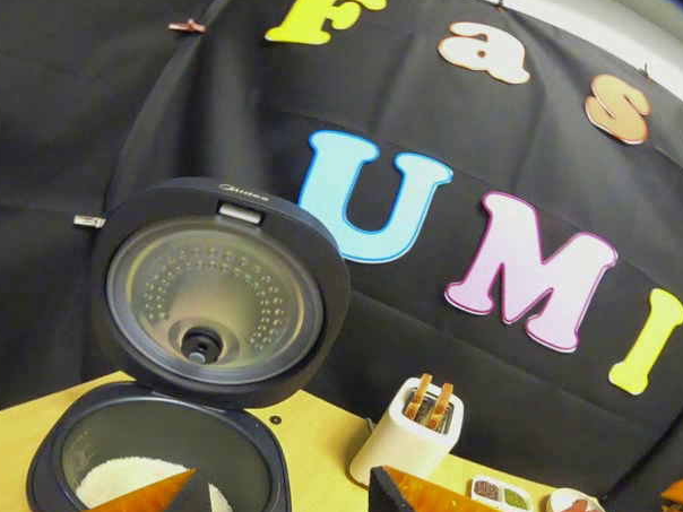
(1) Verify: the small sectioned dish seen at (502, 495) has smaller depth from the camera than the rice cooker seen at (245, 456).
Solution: No.
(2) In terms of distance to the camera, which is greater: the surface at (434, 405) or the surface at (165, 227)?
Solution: The surface at (434, 405).
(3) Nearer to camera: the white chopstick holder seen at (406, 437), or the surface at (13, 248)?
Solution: The white chopstick holder seen at (406, 437).
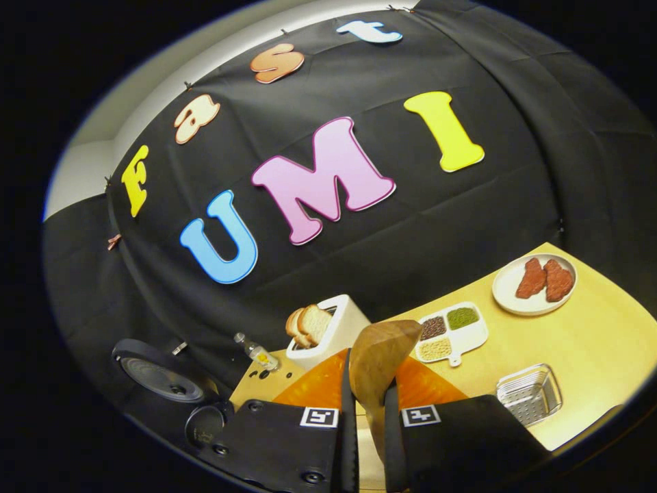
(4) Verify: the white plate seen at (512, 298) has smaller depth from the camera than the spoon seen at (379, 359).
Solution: No.
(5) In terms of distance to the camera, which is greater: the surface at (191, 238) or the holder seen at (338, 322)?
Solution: The surface at (191, 238).
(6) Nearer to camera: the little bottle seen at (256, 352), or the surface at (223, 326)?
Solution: The little bottle seen at (256, 352).
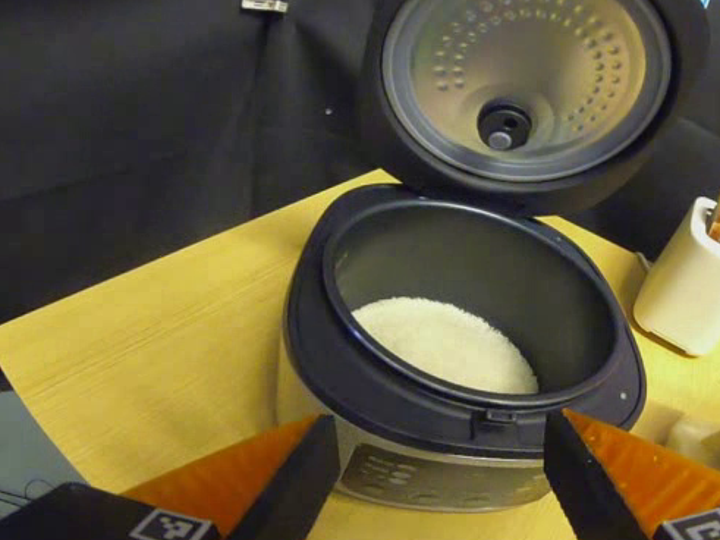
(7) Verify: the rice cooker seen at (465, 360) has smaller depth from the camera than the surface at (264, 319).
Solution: Yes.
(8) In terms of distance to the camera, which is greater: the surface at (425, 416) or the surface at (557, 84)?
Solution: The surface at (557, 84).
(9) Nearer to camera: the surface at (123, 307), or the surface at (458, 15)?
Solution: The surface at (458, 15).
